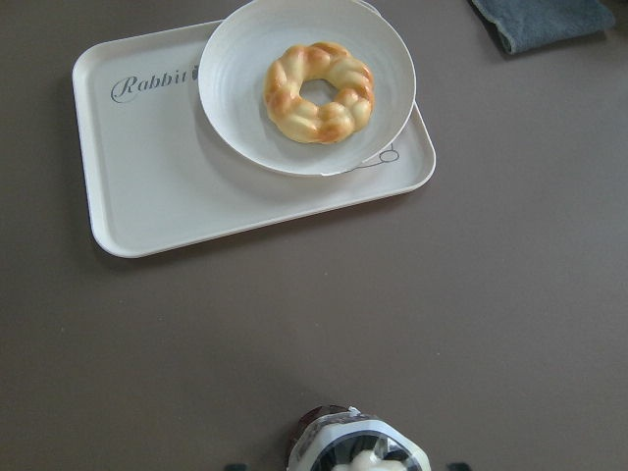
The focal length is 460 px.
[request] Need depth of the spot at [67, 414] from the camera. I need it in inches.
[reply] 13.5 in.
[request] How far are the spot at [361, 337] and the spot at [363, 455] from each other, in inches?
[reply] 6.3 in.
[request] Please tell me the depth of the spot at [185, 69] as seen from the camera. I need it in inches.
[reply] 17.6 in.
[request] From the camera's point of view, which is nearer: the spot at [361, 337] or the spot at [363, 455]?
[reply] The spot at [363, 455].
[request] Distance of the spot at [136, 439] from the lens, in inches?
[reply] 13.4 in.
